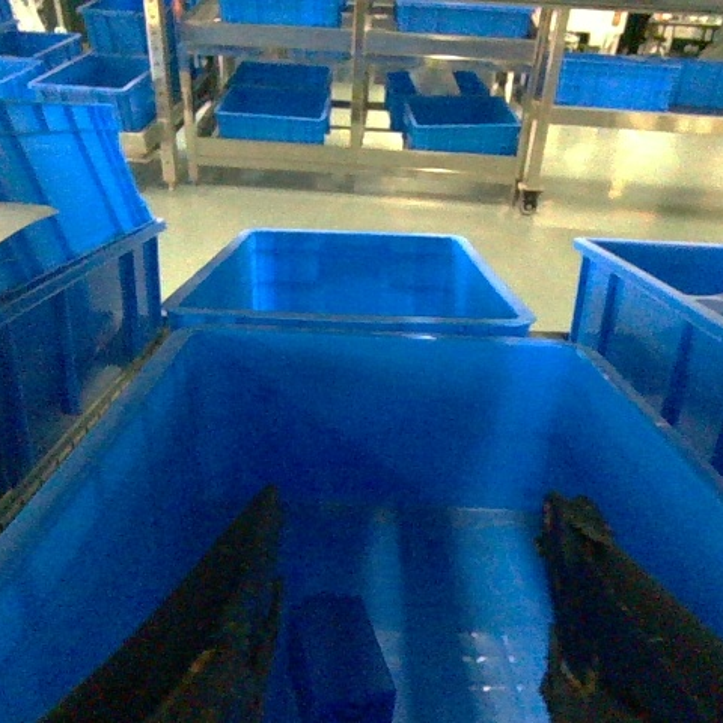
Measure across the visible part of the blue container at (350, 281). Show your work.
True size ≈ 31.6 cm
Opposite edges: (194, 277), (505, 285)
Apparent size = √((505 - 194)² + (285 - 277)²) = 311 px
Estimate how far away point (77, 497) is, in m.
0.27
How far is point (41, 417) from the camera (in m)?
0.57
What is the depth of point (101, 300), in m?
0.69
